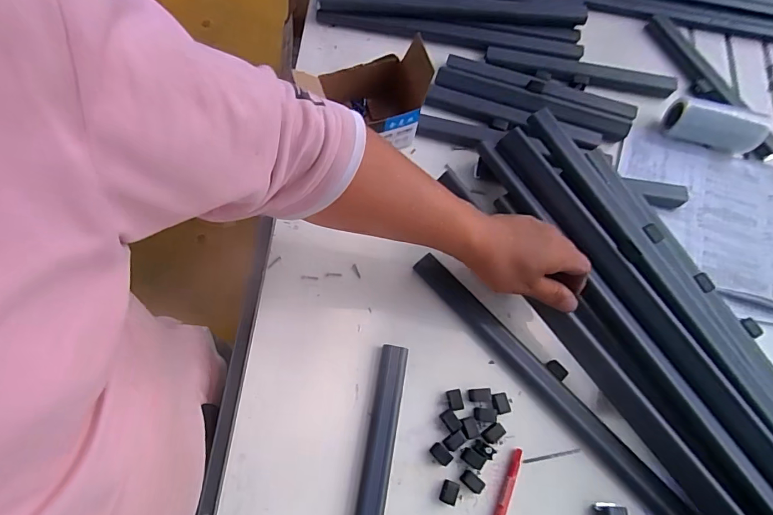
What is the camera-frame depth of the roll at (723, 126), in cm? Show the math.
Edge pixels: (664, 112), (765, 139)
Actual size across the view ~ 13.5 cm
Apparent size = sqrt((765 - 664)**2 + (139 - 112)**2) = 105 px
Focal length ~ 430 px
Depth = focal length * actual size / apparent size = 430 * 13.5 / 105 = 55.3 cm
